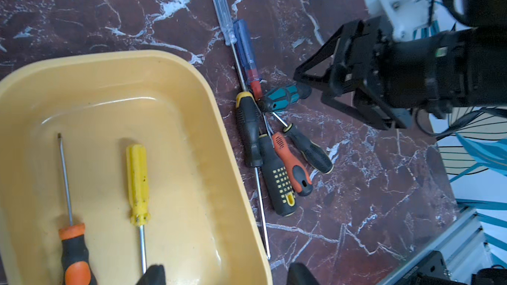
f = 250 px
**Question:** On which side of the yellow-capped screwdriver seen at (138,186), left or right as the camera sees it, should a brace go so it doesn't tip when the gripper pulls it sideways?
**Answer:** right

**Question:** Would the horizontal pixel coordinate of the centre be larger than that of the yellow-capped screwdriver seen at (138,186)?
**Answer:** yes

